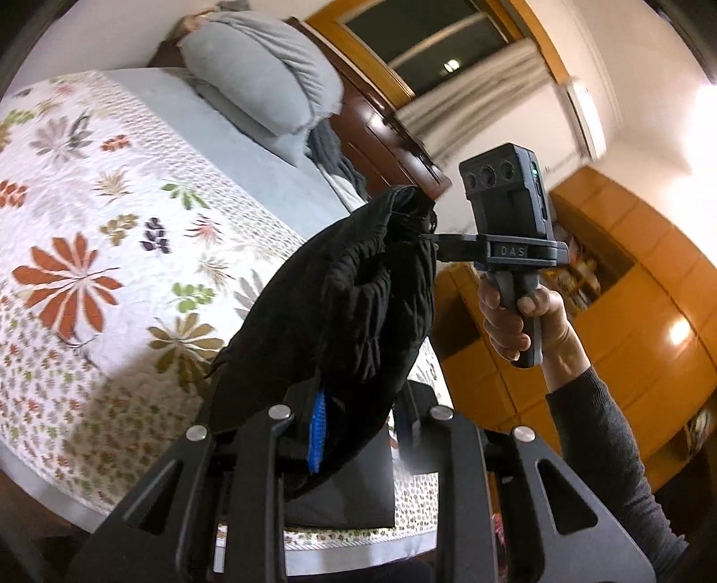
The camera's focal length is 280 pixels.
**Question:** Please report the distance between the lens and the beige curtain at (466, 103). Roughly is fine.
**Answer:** 1.5 m

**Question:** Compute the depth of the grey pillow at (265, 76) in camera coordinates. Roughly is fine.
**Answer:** 0.8 m

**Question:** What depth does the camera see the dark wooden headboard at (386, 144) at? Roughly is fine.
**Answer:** 1.8 m

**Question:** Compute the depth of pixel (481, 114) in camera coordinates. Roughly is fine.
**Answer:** 1.6 m

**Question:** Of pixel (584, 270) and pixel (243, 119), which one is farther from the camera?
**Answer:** pixel (584, 270)

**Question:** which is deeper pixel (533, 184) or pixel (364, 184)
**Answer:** pixel (364, 184)

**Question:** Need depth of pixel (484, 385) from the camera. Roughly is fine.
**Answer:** 1.8 m

